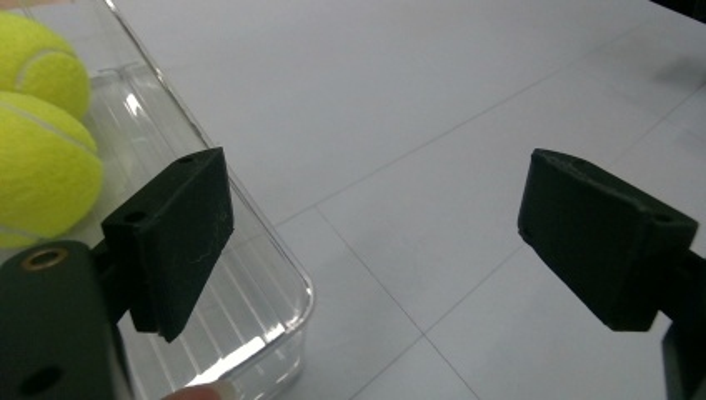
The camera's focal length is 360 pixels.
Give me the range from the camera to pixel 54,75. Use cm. As far as I can tell, pixel 54,75 is 18.2 centimetres from the camera.
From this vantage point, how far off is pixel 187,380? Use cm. Pixel 187,380 is at a depth of 15.0 centimetres.
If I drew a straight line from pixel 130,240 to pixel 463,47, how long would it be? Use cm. The real-world distance between pixel 130,240 and pixel 463,47 is approximately 34.9 centimetres.
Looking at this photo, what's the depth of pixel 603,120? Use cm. Pixel 603,120 appears at a camera distance of 30.1 centimetres.
